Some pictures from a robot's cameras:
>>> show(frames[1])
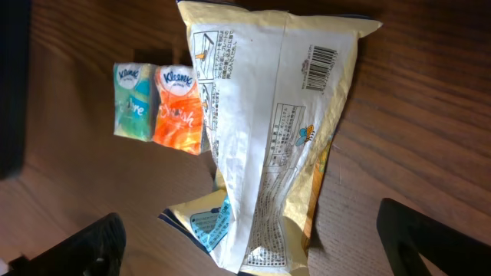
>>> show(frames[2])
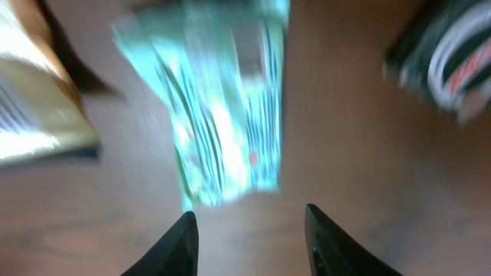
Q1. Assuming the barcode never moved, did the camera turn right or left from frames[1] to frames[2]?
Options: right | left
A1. right

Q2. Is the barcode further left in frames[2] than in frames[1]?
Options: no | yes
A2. yes

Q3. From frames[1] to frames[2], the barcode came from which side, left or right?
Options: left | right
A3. right

